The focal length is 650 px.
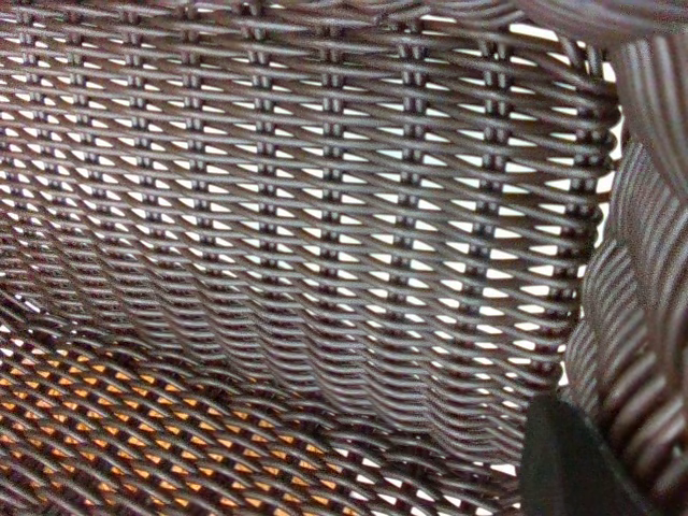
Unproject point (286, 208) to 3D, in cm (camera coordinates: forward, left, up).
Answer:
(20.2, 1.6, 1.7)

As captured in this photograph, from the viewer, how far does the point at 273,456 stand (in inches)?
9.22

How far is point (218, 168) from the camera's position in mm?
210

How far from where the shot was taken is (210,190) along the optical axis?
0.701 ft

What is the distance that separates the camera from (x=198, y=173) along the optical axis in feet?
0.704

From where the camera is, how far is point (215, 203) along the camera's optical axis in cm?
21.4

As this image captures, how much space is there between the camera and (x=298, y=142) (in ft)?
0.631

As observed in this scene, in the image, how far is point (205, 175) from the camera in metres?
0.213

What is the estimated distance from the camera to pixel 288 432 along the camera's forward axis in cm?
23.9

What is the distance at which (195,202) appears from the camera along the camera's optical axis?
0.219 metres
